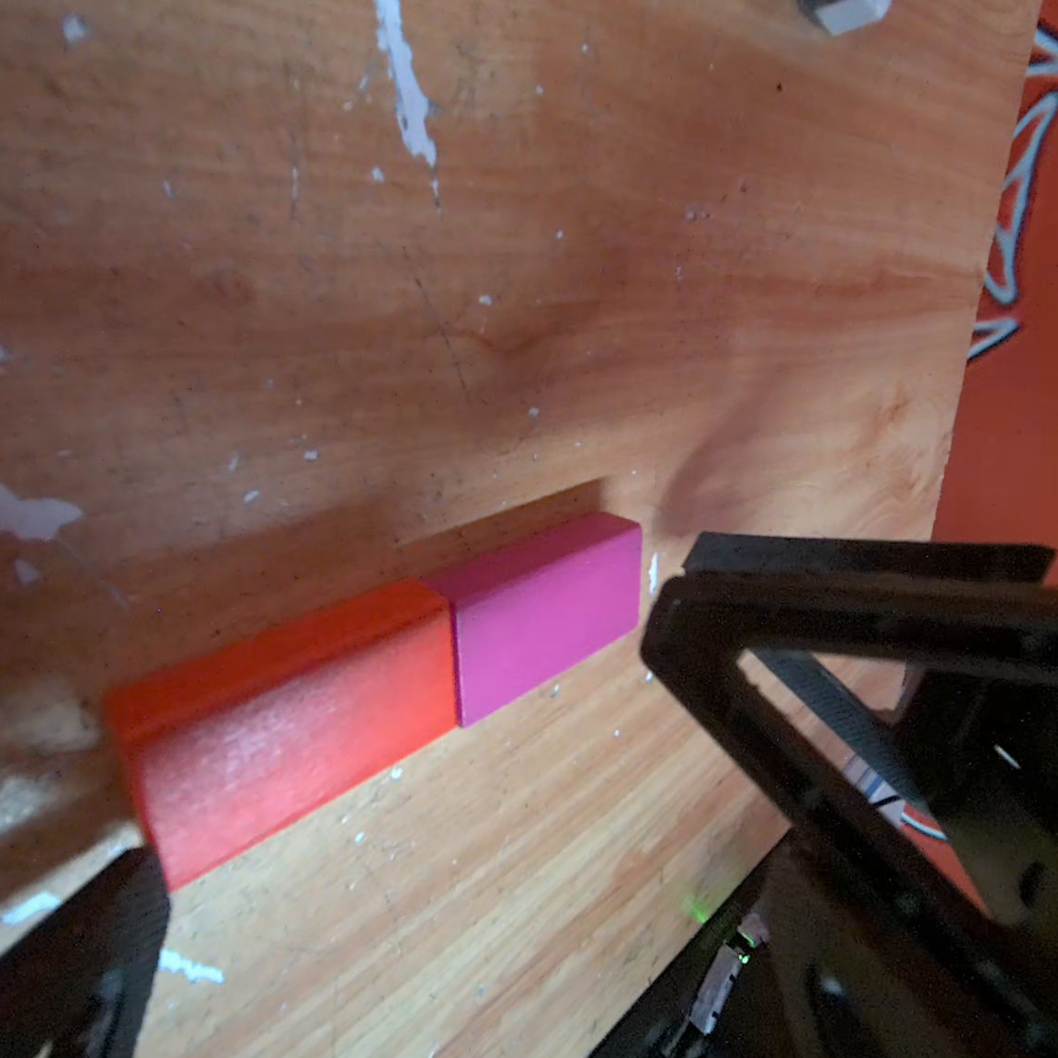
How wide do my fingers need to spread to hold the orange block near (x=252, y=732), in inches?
Approximately 1.2 in.
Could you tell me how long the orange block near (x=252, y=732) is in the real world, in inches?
Approximately 2.2 in.
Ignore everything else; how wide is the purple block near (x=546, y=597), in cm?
Approximately 3.0 cm.
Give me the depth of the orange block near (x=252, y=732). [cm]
Approximately 9.8 cm.
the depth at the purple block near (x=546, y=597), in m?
Approximately 0.136 m.
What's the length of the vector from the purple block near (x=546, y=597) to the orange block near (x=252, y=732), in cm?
Approximately 6.6 cm.
